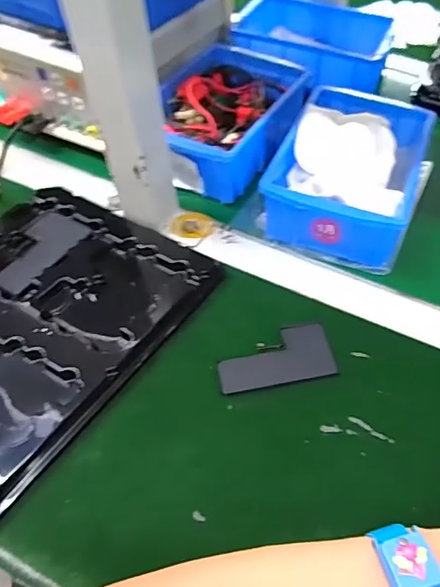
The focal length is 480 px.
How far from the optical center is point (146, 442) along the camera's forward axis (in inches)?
13.77

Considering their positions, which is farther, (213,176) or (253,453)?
(213,176)

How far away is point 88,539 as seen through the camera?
1.008ft

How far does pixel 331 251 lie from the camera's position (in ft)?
1.532

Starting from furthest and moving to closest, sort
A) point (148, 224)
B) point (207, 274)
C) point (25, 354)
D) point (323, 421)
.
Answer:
point (148, 224) > point (207, 274) > point (25, 354) > point (323, 421)

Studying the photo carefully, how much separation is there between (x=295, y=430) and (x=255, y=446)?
0.033 m

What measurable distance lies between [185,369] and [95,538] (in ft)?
0.456

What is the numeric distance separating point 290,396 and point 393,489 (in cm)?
10.5

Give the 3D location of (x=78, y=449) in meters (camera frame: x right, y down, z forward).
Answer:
(-0.100, 0.113, 0.346)

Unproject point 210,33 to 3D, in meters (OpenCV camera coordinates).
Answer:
(-0.007, -0.320, 0.663)

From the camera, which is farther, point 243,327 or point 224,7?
point 224,7

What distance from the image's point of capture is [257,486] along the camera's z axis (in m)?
0.330

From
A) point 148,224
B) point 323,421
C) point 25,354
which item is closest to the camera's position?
point 323,421

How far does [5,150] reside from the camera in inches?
22.88

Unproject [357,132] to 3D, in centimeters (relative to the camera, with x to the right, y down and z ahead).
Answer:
(13.2, -14.8, 46.4)

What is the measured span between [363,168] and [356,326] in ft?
0.521

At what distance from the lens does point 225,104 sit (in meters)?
0.576

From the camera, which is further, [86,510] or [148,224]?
[148,224]

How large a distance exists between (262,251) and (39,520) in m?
0.301

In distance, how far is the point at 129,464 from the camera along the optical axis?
13.39 inches

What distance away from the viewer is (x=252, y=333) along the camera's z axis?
408mm

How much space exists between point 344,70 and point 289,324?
0.376 meters

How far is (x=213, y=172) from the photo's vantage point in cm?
50.0
